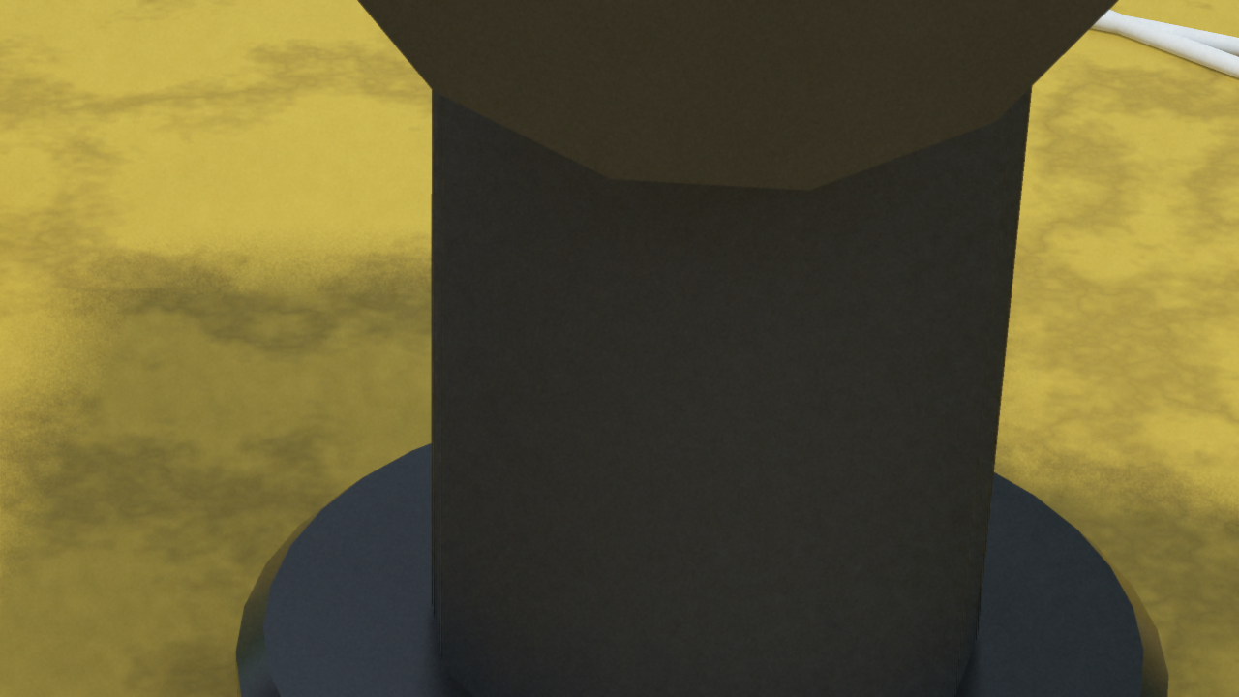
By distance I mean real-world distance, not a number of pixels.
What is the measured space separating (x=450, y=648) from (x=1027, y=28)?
0.453 ft

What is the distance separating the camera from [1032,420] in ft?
1.94

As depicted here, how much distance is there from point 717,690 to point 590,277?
6.2 cm

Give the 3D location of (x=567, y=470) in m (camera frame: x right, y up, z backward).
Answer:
(-0.007, -0.016, -0.418)

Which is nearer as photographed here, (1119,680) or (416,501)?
(1119,680)

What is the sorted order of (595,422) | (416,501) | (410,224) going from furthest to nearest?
1. (410,224)
2. (416,501)
3. (595,422)

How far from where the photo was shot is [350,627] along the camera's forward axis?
1.519 ft

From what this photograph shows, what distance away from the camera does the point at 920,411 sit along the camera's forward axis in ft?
1.37

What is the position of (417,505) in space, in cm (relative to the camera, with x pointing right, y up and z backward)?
(-3.1, -2.4, -49.2)

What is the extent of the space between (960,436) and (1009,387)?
0.577ft

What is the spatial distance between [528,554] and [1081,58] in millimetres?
341

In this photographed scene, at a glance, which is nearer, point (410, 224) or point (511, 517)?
point (511, 517)

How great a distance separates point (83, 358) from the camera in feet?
1.97

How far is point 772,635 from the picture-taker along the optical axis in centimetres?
42.3

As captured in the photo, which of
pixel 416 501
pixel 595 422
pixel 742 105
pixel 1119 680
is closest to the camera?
pixel 742 105

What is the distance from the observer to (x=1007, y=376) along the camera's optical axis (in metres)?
0.60

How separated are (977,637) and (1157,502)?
0.362ft

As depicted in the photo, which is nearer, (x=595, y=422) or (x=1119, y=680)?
(x=595, y=422)

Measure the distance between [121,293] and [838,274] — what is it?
0.25m

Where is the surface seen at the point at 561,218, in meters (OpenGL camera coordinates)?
(-0.007, 0.016, -0.401)

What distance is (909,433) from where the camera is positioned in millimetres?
417

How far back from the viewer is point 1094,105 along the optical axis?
28.02 inches

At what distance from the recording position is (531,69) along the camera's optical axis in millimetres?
368
